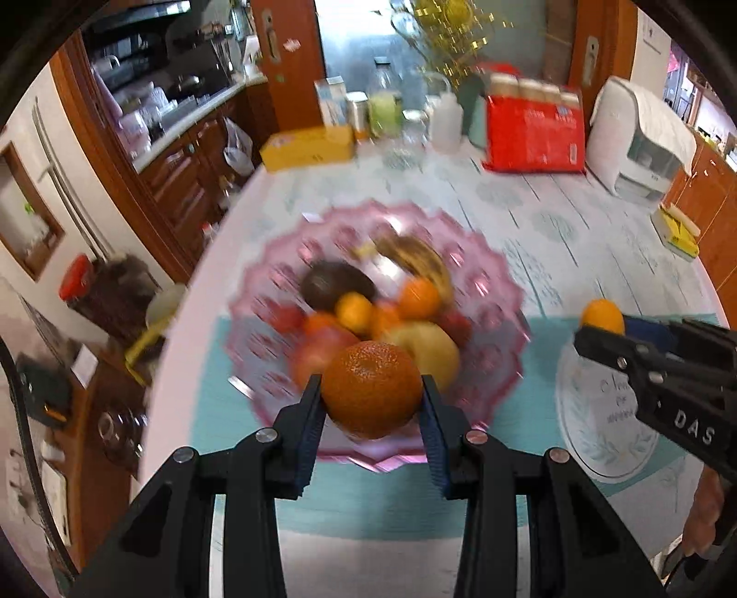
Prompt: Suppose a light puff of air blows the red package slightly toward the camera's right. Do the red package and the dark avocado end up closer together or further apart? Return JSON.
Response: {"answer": "further apart"}

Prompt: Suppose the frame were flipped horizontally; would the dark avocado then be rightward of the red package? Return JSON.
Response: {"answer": "yes"}

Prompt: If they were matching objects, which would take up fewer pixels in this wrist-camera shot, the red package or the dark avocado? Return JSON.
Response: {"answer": "the red package"}

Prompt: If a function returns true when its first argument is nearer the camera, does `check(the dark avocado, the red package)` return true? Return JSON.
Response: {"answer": "yes"}

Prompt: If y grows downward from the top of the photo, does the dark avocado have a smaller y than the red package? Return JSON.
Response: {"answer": "no"}

